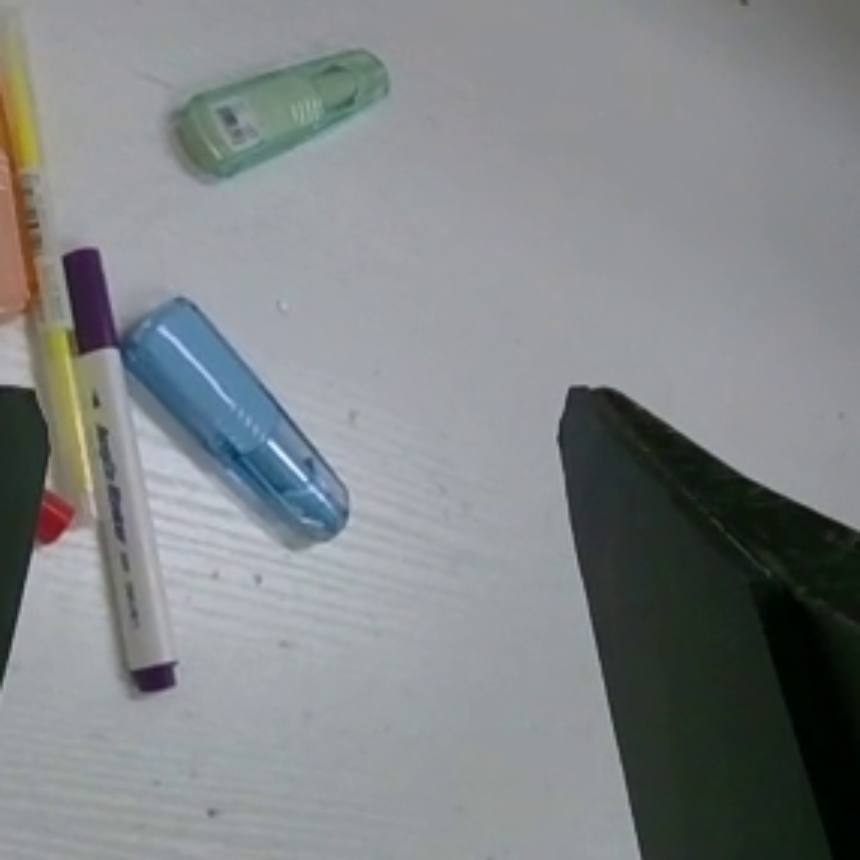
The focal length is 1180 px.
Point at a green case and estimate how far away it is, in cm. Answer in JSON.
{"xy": [281, 112], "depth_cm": 38.1}
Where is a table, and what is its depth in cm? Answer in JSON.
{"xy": [669, 55], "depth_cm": 52.6}
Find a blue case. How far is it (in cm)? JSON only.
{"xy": [233, 416], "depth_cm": 33.5}
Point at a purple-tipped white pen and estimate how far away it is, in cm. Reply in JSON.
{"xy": [118, 479], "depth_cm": 31.8}
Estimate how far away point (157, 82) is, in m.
0.374
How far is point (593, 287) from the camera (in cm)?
45.1
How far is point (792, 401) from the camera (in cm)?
49.5
